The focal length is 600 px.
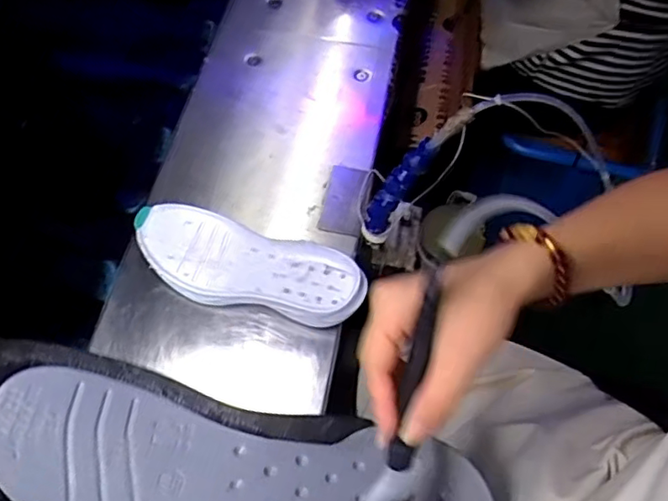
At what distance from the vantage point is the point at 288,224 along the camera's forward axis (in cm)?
66.0

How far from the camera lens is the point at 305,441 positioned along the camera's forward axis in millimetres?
392

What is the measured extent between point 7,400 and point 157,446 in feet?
0.28

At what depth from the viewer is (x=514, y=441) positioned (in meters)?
0.46

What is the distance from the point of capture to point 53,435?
0.33 metres

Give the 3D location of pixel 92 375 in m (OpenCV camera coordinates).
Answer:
(-0.146, 0.076, 0.369)

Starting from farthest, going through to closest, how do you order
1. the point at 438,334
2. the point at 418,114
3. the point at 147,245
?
1. the point at 418,114
2. the point at 147,245
3. the point at 438,334

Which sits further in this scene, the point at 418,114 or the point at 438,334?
the point at 418,114

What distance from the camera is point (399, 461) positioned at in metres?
0.33

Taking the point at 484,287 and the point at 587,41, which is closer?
the point at 484,287

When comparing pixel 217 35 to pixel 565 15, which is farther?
pixel 217 35

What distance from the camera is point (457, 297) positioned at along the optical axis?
317 millimetres

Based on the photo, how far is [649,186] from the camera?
0.37m

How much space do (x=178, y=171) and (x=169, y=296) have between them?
0.481ft

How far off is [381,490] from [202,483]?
0.10 meters

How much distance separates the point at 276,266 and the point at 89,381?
264mm

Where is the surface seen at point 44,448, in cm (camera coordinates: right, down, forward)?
(-15.5, 10.6, 32.5)

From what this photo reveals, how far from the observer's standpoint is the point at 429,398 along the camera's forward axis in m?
0.31

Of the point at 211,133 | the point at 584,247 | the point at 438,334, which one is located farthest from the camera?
the point at 211,133

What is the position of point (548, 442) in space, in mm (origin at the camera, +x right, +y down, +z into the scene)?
(152, 136, 422)

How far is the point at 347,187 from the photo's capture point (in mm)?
674

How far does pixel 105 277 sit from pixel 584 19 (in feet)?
2.05

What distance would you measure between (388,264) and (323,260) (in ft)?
0.37
